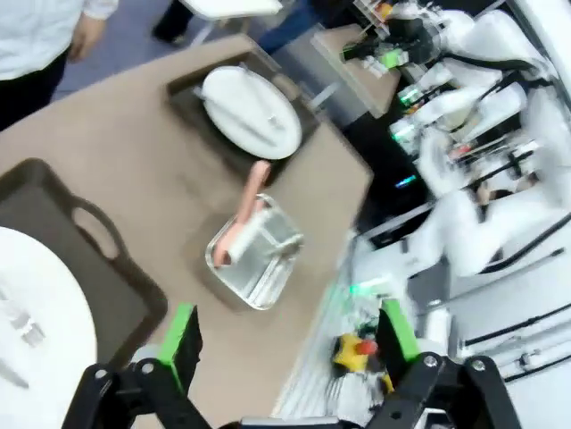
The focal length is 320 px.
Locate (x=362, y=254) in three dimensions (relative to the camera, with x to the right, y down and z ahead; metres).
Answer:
(0.246, 0.109, 0.996)

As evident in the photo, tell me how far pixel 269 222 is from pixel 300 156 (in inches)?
10.12

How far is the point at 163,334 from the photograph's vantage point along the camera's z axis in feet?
1.274

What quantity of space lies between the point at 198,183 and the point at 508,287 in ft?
9.621

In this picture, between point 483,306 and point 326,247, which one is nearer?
point 326,247

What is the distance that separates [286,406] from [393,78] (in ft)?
8.359

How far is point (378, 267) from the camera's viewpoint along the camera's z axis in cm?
92.0

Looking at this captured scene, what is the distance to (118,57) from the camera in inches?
61.61

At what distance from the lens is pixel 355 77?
174.5 centimetres

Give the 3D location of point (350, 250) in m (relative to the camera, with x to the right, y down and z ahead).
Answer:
(0.209, 0.098, 1.010)

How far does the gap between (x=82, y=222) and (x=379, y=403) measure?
0.875 meters

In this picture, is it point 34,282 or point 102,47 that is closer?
point 34,282

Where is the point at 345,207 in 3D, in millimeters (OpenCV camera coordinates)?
(156, -30, 815)

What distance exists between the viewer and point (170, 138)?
0.537 metres

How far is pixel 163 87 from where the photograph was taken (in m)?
0.574

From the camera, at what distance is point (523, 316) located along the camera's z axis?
2091mm

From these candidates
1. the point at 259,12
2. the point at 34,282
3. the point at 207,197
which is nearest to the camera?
the point at 34,282

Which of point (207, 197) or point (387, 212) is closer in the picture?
point (207, 197)

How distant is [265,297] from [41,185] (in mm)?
363

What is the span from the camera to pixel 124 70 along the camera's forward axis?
155.9 cm

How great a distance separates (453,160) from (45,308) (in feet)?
9.233

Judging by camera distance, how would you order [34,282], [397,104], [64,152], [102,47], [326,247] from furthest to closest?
[397,104] > [102,47] > [326,247] > [64,152] > [34,282]

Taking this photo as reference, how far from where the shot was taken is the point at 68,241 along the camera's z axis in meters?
0.350
